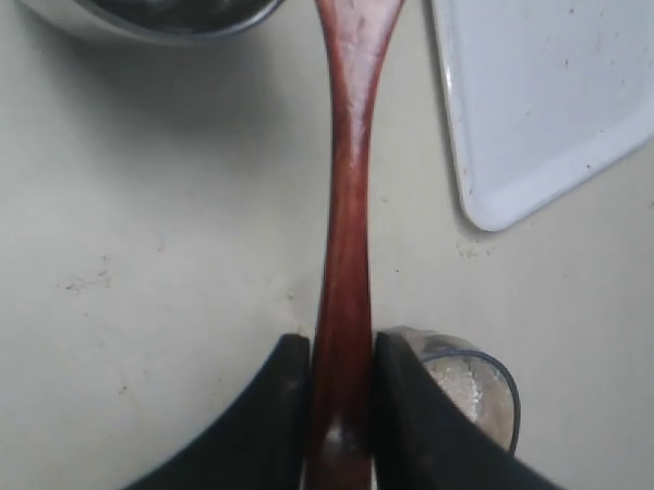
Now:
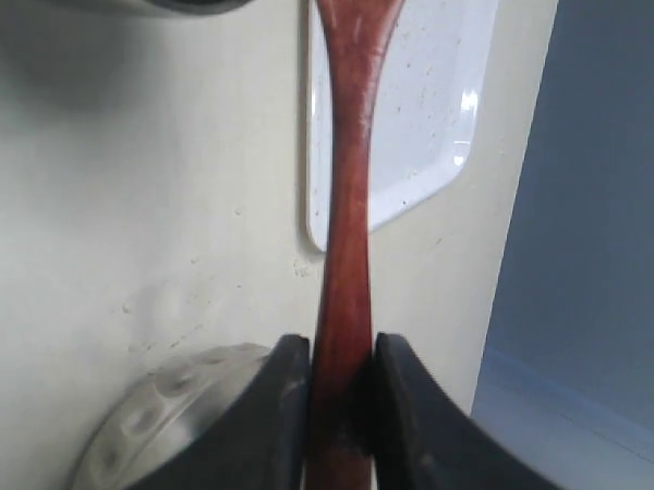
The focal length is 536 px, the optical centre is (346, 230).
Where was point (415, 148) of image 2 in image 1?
[598, 102]
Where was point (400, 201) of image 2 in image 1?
[584, 165]
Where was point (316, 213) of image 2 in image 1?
[469, 193]
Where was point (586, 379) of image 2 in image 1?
out of view
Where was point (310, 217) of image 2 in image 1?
[463, 197]
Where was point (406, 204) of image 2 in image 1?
[591, 167]
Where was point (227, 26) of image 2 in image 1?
hidden
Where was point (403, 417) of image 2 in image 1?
on the gripper
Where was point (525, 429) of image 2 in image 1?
out of view
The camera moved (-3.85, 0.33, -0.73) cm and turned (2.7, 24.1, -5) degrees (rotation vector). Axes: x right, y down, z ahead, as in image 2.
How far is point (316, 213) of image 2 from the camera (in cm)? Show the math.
Match in image 1: (469, 193)
Lens distortion: small
Without the rotation = (469, 193) rotated by (-2.7, -24.1, 5) degrees = (242, 220)
Shift in x = 242 - 316 = -74 px
Pixels from centre = 242 - 346 = -104 px
Depth = (focal length * move right - pixels from centre * move ahead) / shift = (536 * (-3.85) - (-104) * (-0.73)) / (-74) = (-2063.6 - 75.92) / (-74) = -2139.52 / (-74) = 28.9 cm
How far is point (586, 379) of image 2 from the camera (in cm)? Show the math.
Match in image 1: out of view, so can't triangulate
Depth by eye ~ 87.5 cm
